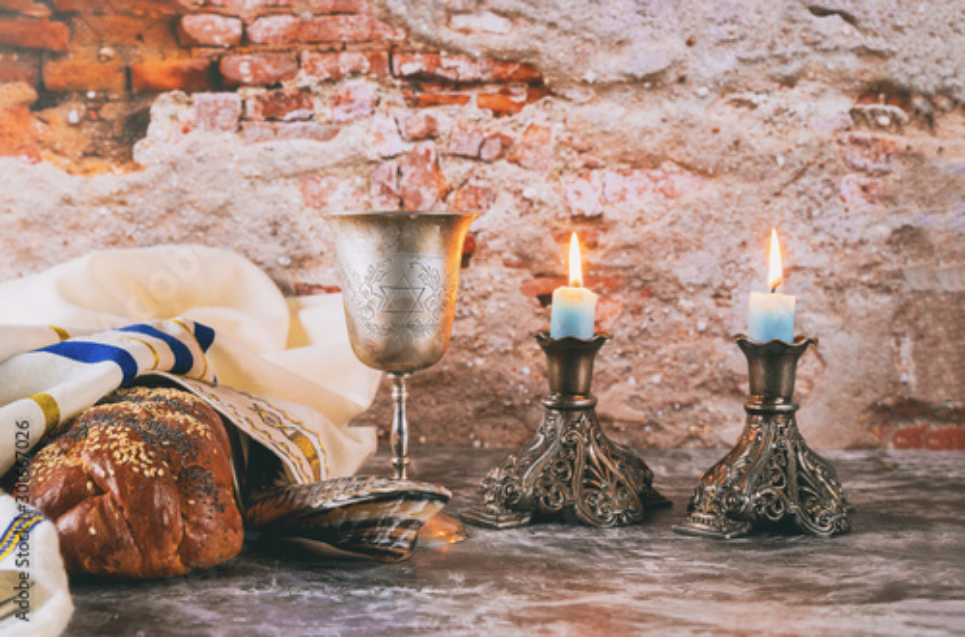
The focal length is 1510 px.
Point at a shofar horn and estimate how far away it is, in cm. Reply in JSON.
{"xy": [352, 514], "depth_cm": 67.9}
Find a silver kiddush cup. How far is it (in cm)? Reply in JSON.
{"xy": [400, 296], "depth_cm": 71.6}
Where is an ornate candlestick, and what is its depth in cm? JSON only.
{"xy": [568, 456], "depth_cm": 74.4}
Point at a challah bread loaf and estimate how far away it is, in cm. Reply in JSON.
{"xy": [139, 487], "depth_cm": 63.6}
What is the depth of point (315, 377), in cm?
85.3
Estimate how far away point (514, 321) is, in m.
0.97
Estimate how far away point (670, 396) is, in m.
0.96
